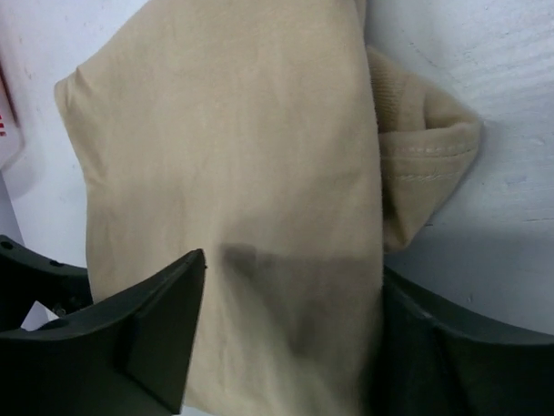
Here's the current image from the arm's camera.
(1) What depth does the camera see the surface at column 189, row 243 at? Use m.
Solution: 0.178 meters, roughly.
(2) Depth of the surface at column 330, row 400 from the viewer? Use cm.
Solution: It's 11.6 centimeters away.
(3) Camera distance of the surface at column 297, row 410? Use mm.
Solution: Looks like 126 millimeters.
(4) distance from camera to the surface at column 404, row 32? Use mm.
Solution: Roughly 116 millimeters.
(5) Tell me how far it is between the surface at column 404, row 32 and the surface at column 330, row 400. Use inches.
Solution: Just about 4.8 inches.
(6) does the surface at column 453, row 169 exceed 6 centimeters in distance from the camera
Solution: yep
